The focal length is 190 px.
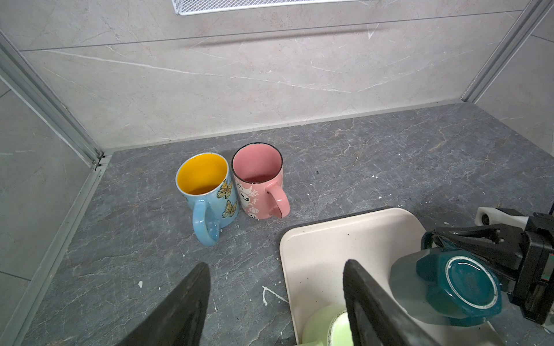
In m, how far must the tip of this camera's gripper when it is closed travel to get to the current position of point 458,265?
0.254

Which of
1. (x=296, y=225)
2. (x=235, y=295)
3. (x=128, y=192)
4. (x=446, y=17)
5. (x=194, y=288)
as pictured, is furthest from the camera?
(x=446, y=17)

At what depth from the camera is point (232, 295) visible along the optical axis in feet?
1.002

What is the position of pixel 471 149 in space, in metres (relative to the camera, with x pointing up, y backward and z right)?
(0.034, -0.503, 0.504)

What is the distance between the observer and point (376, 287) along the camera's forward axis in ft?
0.225

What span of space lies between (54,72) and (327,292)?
66.4 centimetres

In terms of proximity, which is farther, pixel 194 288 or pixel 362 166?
pixel 362 166

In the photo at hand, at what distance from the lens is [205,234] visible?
11.27 inches

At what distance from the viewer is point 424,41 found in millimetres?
516

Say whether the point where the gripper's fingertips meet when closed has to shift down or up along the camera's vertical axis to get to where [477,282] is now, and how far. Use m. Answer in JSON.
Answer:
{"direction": "down", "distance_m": 0.072}

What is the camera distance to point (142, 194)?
428 mm

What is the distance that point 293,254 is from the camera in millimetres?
340

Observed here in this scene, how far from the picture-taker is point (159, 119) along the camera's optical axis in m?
0.515

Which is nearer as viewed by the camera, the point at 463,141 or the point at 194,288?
the point at 194,288

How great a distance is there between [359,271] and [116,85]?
22.84 inches

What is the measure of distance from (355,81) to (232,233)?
1.643ft

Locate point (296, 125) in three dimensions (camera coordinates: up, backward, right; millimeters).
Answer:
(107, -573, 58)

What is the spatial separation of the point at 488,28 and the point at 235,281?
2.834 ft

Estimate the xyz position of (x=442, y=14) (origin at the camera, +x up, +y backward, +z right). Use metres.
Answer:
(0.347, -0.479, 0.410)

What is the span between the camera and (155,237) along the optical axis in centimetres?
36.6

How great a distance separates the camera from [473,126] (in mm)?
562

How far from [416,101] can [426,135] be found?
0.180m

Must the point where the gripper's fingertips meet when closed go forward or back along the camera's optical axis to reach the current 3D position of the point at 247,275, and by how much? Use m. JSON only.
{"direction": "forward", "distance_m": 0.229}

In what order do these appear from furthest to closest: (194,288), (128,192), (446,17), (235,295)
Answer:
1. (446,17)
2. (128,192)
3. (235,295)
4. (194,288)

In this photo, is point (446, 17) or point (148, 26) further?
point (446, 17)

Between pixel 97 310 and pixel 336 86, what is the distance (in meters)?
0.661

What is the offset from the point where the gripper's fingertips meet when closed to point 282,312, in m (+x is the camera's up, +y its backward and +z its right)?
(-0.157, -0.196, 0.009)
